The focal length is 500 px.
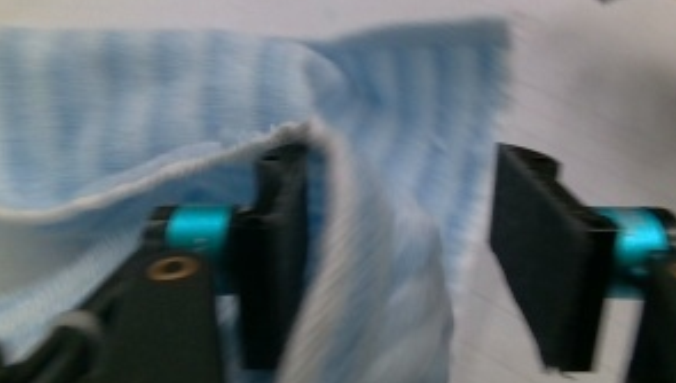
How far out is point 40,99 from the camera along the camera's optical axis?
0.172m

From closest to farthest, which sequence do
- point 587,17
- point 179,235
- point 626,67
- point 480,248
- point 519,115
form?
point 179,235, point 480,248, point 519,115, point 626,67, point 587,17

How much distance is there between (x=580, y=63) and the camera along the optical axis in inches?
11.63

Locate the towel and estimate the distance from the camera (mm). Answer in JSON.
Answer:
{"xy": [95, 102], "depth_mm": 176}

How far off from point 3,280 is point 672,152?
29.9 centimetres

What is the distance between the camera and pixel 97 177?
0.563ft

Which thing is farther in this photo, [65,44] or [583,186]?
[583,186]

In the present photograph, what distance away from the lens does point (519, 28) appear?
0.313m

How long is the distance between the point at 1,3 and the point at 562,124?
0.995 feet

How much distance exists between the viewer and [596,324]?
0.074 meters

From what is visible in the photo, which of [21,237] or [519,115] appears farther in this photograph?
[519,115]

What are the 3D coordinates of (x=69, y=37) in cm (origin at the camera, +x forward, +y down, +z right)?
(17.5, -5.5, -9.6)

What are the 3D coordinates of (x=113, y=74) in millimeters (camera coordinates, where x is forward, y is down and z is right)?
(178, -42, -81)

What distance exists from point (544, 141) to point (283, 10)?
16.6 centimetres

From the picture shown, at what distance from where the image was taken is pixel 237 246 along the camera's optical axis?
0.078m

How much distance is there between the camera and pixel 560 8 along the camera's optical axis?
0.340m

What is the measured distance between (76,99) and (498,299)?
6.58 inches

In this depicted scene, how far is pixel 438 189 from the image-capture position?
202 mm
